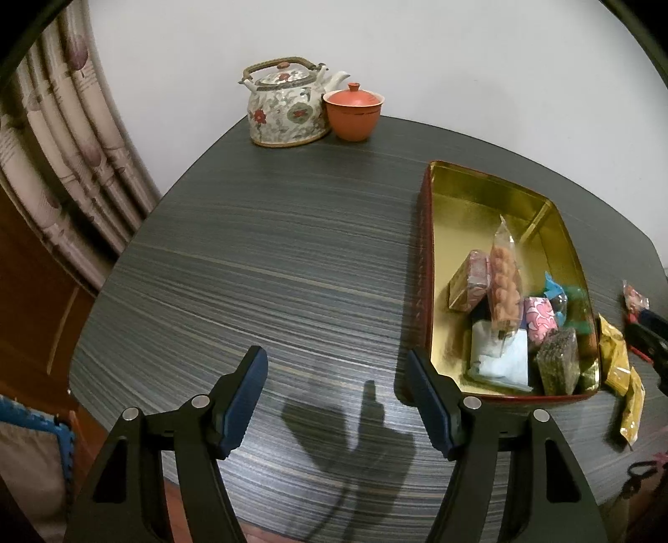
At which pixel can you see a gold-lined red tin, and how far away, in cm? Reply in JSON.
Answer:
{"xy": [467, 196], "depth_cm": 26.5}

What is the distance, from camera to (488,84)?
28.2cm

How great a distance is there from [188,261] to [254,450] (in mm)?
187

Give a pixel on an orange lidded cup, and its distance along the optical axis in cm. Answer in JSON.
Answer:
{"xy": [353, 111], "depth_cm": 28.9}

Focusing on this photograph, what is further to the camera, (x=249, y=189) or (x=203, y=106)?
(x=203, y=106)

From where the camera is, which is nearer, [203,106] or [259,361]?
[259,361]

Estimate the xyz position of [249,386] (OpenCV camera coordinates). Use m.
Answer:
(-0.031, 0.040, 0.087)

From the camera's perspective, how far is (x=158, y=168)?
0.64 metres

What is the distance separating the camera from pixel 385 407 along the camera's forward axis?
0.16 metres

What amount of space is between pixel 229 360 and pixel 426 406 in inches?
5.98

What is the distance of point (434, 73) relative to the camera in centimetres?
30.5

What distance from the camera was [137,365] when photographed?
0.17 meters

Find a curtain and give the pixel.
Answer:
[62,146]

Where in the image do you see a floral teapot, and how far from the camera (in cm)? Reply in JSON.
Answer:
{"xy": [288, 104], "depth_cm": 28.5}

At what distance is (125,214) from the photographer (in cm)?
62.6

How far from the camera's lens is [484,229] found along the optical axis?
249 millimetres

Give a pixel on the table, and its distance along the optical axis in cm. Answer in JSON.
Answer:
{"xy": [272, 250], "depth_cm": 23.7}

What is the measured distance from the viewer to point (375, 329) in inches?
7.65

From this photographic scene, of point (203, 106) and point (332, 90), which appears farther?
point (203, 106)

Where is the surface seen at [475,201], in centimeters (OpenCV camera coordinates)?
(17.3, -9.3, 26.8)

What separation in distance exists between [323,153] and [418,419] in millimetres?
331

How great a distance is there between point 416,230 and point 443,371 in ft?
0.46
